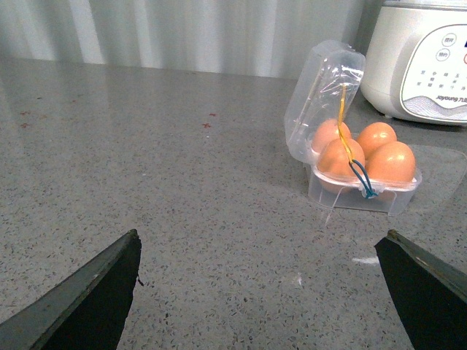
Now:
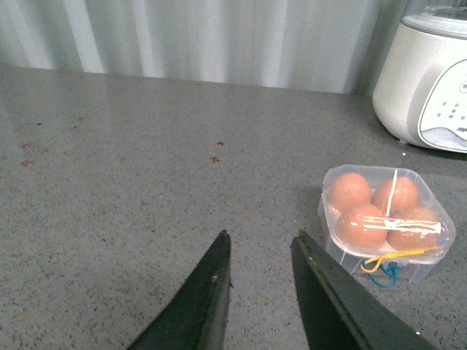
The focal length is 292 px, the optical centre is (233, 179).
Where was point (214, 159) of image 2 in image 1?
[205, 125]
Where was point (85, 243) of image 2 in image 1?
[78, 181]
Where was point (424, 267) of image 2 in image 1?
[400, 197]
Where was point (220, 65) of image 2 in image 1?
[214, 55]
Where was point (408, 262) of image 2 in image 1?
[384, 189]
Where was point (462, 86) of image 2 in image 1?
[439, 54]
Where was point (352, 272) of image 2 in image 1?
[332, 206]
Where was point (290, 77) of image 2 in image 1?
[281, 67]
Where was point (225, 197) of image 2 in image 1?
[214, 152]
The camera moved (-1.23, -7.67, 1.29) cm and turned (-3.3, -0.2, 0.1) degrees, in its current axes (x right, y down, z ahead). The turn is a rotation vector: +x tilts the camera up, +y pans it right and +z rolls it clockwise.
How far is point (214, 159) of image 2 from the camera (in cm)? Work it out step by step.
In image 1: (205, 125)
Lens distortion: small
Corrected for the turn = (205, 125) rotated by (3.3, 0.2, -0.1) degrees = (206, 107)
Shift in y = 107 - 159 = -52 px
Pixels from centre = 107 - 179 = -72 px
Depth = (focal length × move down - pixels from centre × move ahead) / shift = (292 × (-7.67) - (-72) × 1.29) / (-52) = (-2239.64 - (-92.88)) / (-52) = -2146.76 / (-52) = 41.3 cm
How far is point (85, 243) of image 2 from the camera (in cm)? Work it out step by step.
In image 1: (78, 181)
Lens distortion: small
Corrected for the turn = (78, 181) rotated by (3.3, 0.2, -0.1) degrees = (79, 164)
Shift in y = 164 - 243 = -79 px
Pixels from centre = 164 - 179 = -15 px
Depth = (focal length × move down - pixels from centre × move ahead) / shift = (292 × (-7.67) - (-15) × 1.29) / (-79) = (-2239.64 - (-19.35)) / (-79) = -2220.29 / (-79) = 28.1 cm
